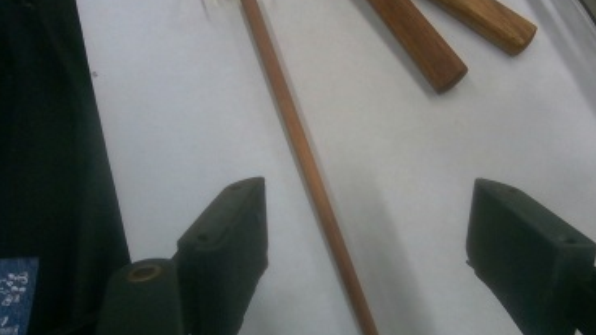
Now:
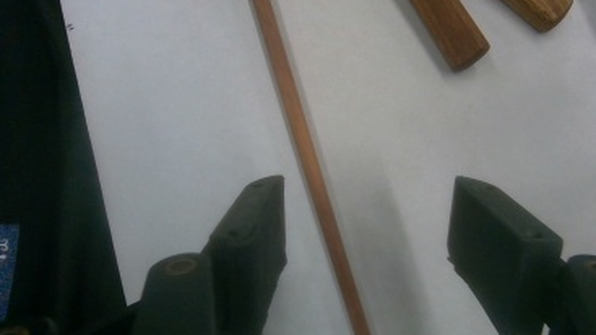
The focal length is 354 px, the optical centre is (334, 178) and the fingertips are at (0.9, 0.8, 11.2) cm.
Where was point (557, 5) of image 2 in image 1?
[523, 32]
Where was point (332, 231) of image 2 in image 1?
[337, 242]
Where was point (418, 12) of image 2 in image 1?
[401, 44]
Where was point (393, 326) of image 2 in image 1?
[401, 331]
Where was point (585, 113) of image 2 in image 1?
[561, 122]
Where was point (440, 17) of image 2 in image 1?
[422, 46]
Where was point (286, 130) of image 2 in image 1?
[290, 152]
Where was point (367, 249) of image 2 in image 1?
[372, 257]
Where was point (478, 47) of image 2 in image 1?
[457, 71]
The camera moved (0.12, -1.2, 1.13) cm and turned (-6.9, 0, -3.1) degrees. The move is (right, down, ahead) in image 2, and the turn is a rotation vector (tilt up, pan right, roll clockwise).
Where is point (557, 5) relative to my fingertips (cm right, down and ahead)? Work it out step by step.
Match in image 1: (523, 32)
Lens distortion: small
Without the rotation = (523, 32) rotated by (6.9, 0, 3.1) degrees = (543, -9)
Disparity in x = 543 - 557 = -14 px
Pixels from centre = 543 - 334 = 209 px
Depth = (focal length · move right - pixels from centre · move ahead) / disparity = (354 · 0.12 - 209 · 1.13) / (-14) = (42.48 - 236.17) / (-14) = -193.69 / (-14) = 13.8 cm
Right of the camera ≈ 8.8 cm
Down from the camera ≈ -6.9 cm
Offset = (right, down, depth) - fingertips = (8.8, -6.9, 13.8) - (0.9, 0.8, 11.2) = (7.9, -7.7, 2.6) cm
Between the fingers? no
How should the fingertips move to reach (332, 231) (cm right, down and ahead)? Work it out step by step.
Match in image 1: (337, 242)
Lens distortion: small
Without the rotation = (337, 242) rotated by (6.9, 0, 3.1) degrees = (335, 199)
Disparity in y = 199 - 231 = -32 px
Pixels from centre = 199 - 178 = 21 px
Depth = (focal length · move down - pixels from centre · move ahead) / disparity = (354 · (-1.2) - 21 · 1.13) / (-32) = (-424.8 - 23.73) / (-32) = -448.53 / (-32) = 14.0 cm
Right of the camera = (x - centre x) · depth / focal length = (332 - 334) · 14.0 / 354 = -0.1 cm
Down from the camera = (y - centre y) · depth / focal length = (231 - 178) · 14.0 / 354 = 2.1 cm
Offset = (right, down, depth) - fingertips = (-0.1, 2.1, 14.0) - (0.9, 0.8, 11.2) = (-1.0, 1.3, 2.8) cm
Between the fingers? no
